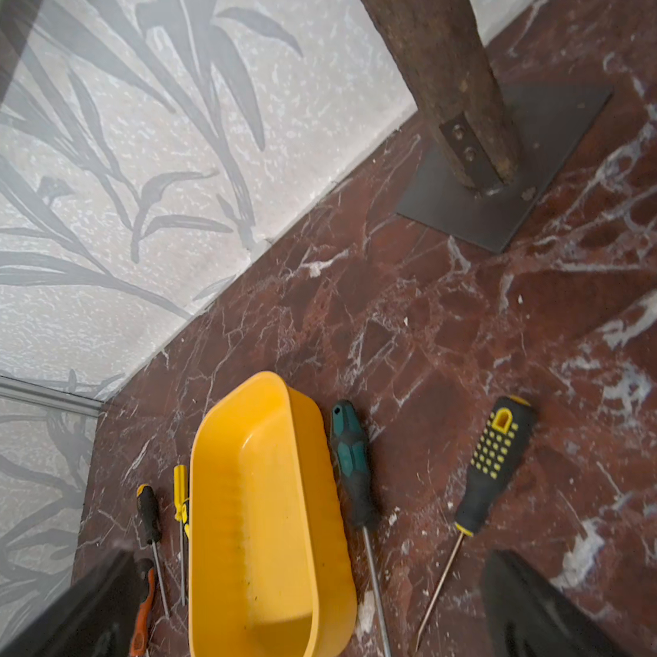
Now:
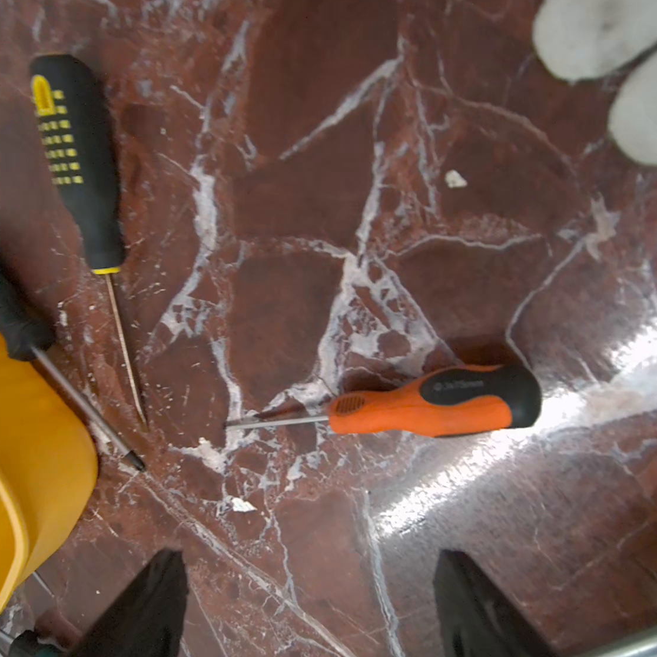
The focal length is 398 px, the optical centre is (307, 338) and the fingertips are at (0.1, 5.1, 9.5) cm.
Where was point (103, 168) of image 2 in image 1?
[510, 474]
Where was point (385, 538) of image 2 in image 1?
out of view
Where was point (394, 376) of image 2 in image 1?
out of view
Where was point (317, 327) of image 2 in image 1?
out of view
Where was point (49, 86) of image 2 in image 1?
[511, 418]
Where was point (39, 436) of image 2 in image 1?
[336, 594]
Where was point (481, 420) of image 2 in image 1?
out of view
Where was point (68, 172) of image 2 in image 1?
[489, 467]
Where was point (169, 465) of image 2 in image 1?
out of view
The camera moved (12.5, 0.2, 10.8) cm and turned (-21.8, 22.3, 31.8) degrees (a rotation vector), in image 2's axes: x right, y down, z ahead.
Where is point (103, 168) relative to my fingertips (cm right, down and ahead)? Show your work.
Match in image 1: (510, 474)
Lens distortion: small
Without the rotation = (510, 474) rotated by (21.8, -22.3, -31.8) degrees = (340, 246)
Disparity in x = 340 - 103 = 237 px
Pixels from centre = 340 - 307 = 33 px
Depth = (focal length · move right - pixels from centre · move ahead) / disparity = (398 · 12.5 - 33 · 10.8) / 237 = (4975 - 356.4) / 237 = 4618.6 / 237 = 19.5 cm
Right of the camera ≈ -10.0 cm
Down from the camera ≈ -7.8 cm
Offset = (right, down, depth) - fingertips = (-10.0, -7.8, 19.5) - (0.1, 5.1, 9.5) = (-10.1, -12.9, 10.0) cm
Would the fingertips close on that exact spot? no
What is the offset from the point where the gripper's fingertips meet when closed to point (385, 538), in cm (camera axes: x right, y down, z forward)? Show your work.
Match in image 1: out of view, so can't triangulate
Depth ≈ 20.6 cm
Right of the camera ≈ 4.0 cm
Down from the camera ≈ 9.7 cm
Offset = (right, down, depth) - fingertips = (4.0, 9.7, 20.6) - (0.1, 5.1, 9.5) = (3.9, 4.6, 11.1) cm
Would the fingertips close on that exact spot? no
